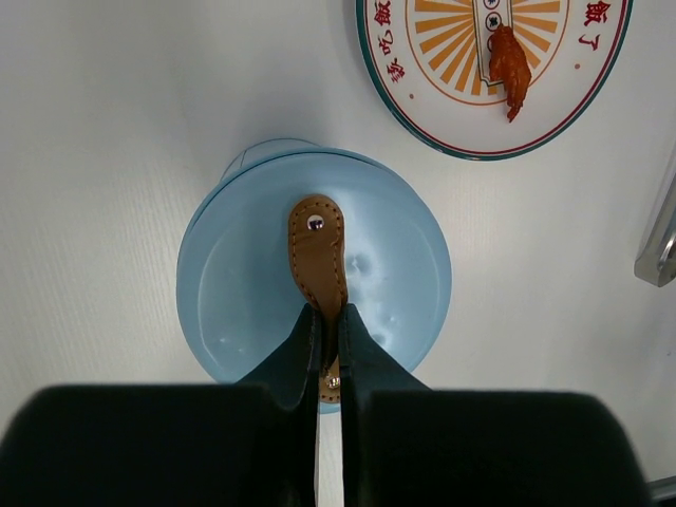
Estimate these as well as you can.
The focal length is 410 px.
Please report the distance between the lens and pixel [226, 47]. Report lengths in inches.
It's roughly 10.4 inches from the lens.
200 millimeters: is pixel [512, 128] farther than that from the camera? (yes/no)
Yes.
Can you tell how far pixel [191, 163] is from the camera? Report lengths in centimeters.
I'd say 28.3 centimeters.
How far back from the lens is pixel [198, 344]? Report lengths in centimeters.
Looks like 15.0 centimeters.
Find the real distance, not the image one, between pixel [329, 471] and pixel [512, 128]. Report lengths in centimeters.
Estimated: 28.7 centimeters.
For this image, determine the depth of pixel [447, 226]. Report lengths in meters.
Maybe 0.337 meters.
